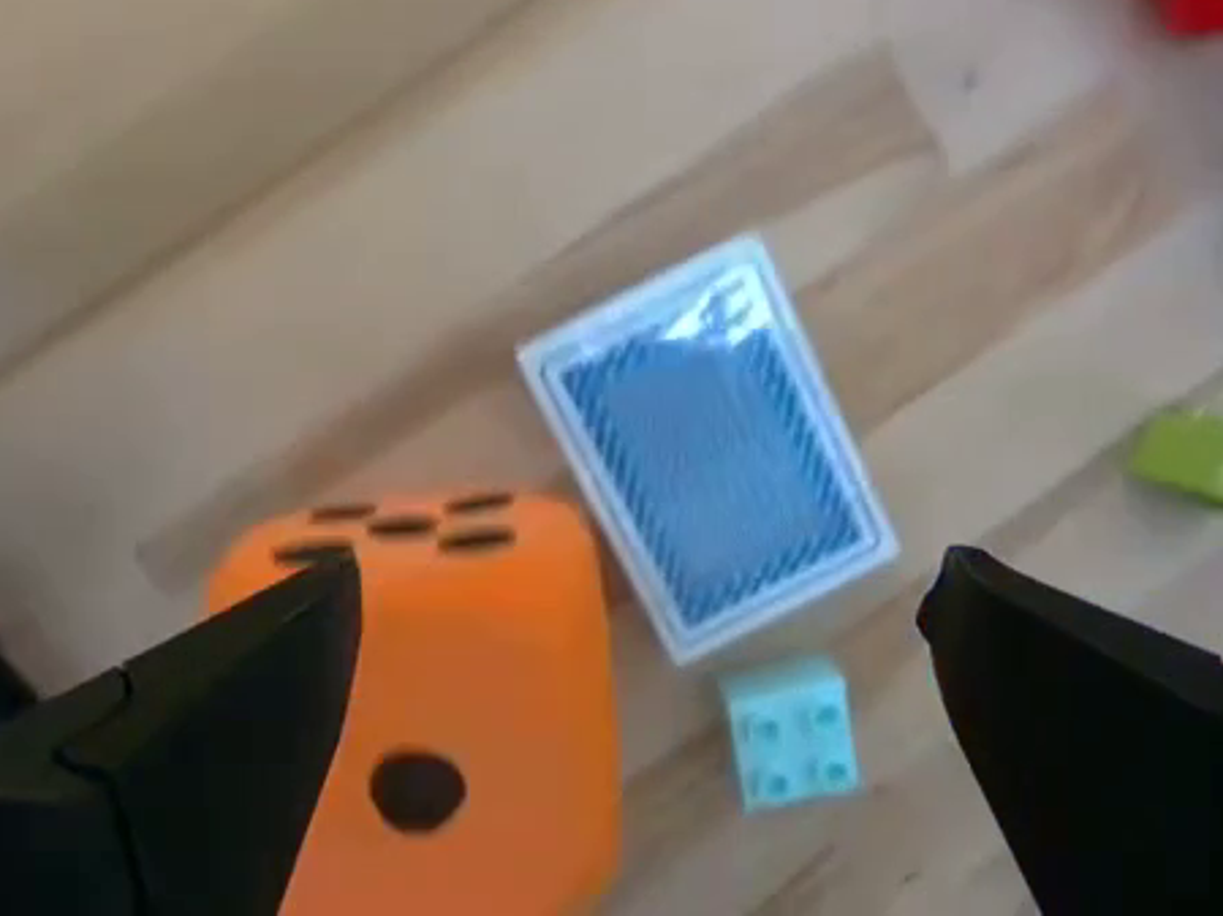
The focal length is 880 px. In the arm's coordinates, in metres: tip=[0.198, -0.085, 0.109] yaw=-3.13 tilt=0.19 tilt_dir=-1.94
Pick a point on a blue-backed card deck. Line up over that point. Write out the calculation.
Blue-backed card deck: at (680, 390)
Spot straight below the gripper: (576, 436)
Offset right in the image ~ 0.026 m
Offset up in the image ~ 0.012 m
Image right, in the arm's axes = (cos(yaw), sin(yaw)) = (cos(-3.13), sin(-3.13)) = (-1.000, -0.012)
Image up, in the arm's axes = (-sin(yaw), cos(yaw)) = (0.012, -1.000)
Move = offset right * image right + offset up * image up = 0.026 * (-1.000, -0.012) + 0.012 * (0.012, -1.000) = (-0.026, -0.012) m
New position = tip + move = (0.198, -0.085) + (-0.026, -0.012) = (0.172, -0.097) m
Length of the move = sqrt((-0.026)**2 + (-0.012)**2) = 0.029 m
Lined up before the move (within 0.02 m)? 0.029 >= 0.02, so no
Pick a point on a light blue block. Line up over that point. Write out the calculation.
Light blue block: at (789, 713)
Spot straight below the gripper: (576, 436)
Offset right in the image ~ 0.056 m
Offset up in the image ~ -0.075 m
Image right, in the arm's axes = (cos(yaw), sin(yaw)) = (cos(-3.13), sin(-3.13)) = (-1.000, -0.012)
Image up, in the arm's axes = (-sin(yaw), cos(yaw)) = (0.012, -1.000)
Move = offset right * image right + offset up * image up = 0.056 * (-1.000, -0.012) + (-0.075) * (0.012, -1.000) = (-0.057, 0.074) m
New position = tip + move = (0.198, -0.085) + (-0.057, 0.074) = (0.141, -0.011) m
Length of the move = sqrt((-0.057)**2 + 0.074**2) = 0.093 m
Lined up before the move (within 0.02 m)? 0.093 >= 0.02, so no
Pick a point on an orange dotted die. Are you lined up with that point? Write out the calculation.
Orange dotted die: at (463, 824)
Spot straight below the gripper: (576, 436)
Offset right in the image ~ -0.026 m
Offset up in the image ~ -0.062 m
Image right, in the arm's axes = (cos(yaw), sin(yaw)) = (cos(-3.13), sin(-3.13)) = (-1.000, -0.012)
Image up, in the arm's axes = (-sin(yaw), cos(yaw)) = (0.012, -1.000)
Move = offset right * image right + offset up * image up = -0.026 * (-1.000, -0.012) + (-0.062) * (0.012, -1.000) = (0.025, 0.062) m
New position = tip + move = (0.198, -0.085) + (0.025, 0.062) = (0.223, -0.023) m
Length of the move = sqrt(0.025**2 + 0.062**2) = 0.067 m
Lined up (within 0.02 m)? 0.067 >= 0.02, so no
